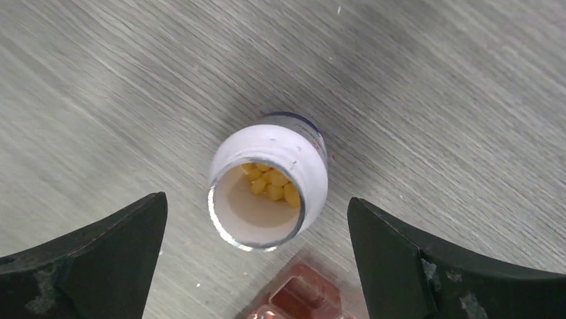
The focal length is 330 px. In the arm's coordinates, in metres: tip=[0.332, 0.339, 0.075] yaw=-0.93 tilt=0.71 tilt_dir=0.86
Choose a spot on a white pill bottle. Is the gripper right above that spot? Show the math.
White pill bottle: pixel (257, 223)
Going straight down, the gripper lands at: (253, 203)
Offset right in the image: about 0.007 m
Offset up in the image: about 0.001 m
Image right, in the arm's axes = (cos(yaw), sin(yaw)) = (cos(-0.93), sin(-0.93)) = (0.598, -0.802)
Image up, in the arm's axes = (-sin(yaw), cos(yaw)) = (0.802, 0.598)
Move = offset right * image right + offset up * image up = 0.007 * (0.598, -0.802) + 0.001 * (0.802, 0.598) = (0.005, -0.005) m
Goal = tip + move = (0.332, 0.339) + (0.005, -0.005) = (0.337, 0.334) m
Distance to move = sqrt(0.005^2 + (-0.005)^2) = 0.007 m
Lined up (within 0.02 m)? 0.007 < 0.02, so yes
